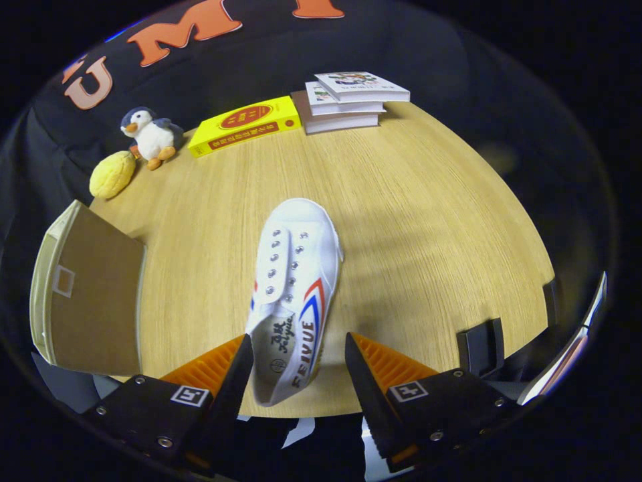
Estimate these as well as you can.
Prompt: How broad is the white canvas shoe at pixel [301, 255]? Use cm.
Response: About 6.9 centimeters

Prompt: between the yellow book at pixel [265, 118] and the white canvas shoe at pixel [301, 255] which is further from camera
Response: The yellow book

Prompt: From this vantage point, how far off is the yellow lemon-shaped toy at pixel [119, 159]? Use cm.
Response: About 44.3 centimeters

